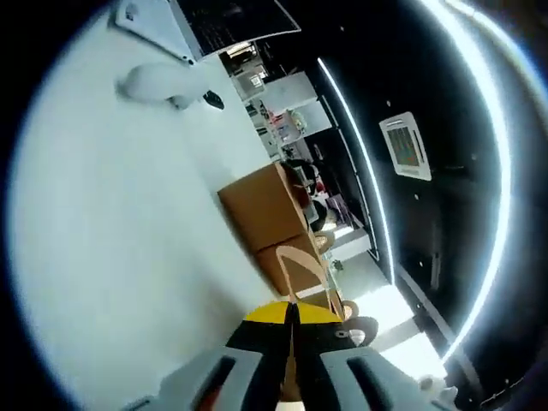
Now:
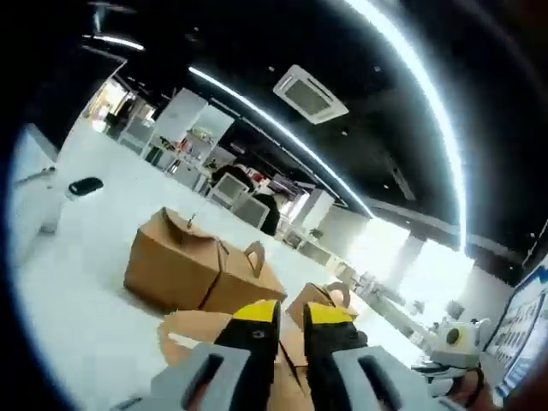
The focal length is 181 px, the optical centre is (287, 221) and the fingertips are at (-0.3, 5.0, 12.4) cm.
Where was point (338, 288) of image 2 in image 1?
[349, 306]
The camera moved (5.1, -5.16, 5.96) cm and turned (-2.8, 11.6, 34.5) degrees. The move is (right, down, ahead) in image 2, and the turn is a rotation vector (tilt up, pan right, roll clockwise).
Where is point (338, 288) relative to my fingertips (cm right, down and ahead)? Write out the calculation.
In image 1: (349, 306)
Lens distortion: large, but it mostly cancels out here
Without the rotation = (349, 306) rotated by (2.8, -11.6, -34.5) degrees = (343, 255)
Disparity in y = 255 - 288 = -33 px
Pixels from centre = 255 - 221 = 34 px
Depth = (focal length * move down - pixels from centre * move ahead) / disparity = (181 * (-5.16) - 34 * 5.96) / (-33) = (-933.96 - 202.64) / (-33) = -1136.6 / (-33) = 34.4 cm
Right of the camera ~ 10.5 cm
Down from the camera ~ 14.0 cm
Offset = (right, down, depth) - fingertips = (10.5, 14.0, 34.4) - (-0.3, 5.0, 12.4) = (10.8, 9.0, 22.0) cm
Would closing now pinch that exact spot? no
